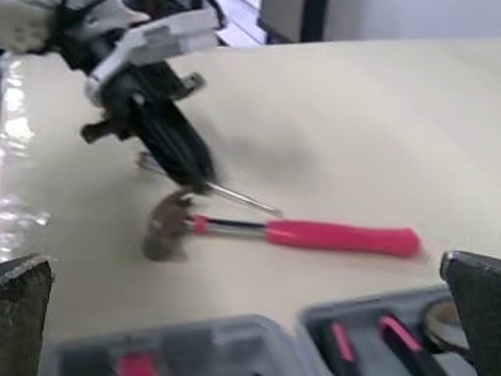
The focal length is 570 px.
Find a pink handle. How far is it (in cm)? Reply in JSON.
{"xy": [299, 233], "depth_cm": 37.5}
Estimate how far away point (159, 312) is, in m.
0.33
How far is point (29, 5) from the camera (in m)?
0.41
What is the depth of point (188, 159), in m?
0.41
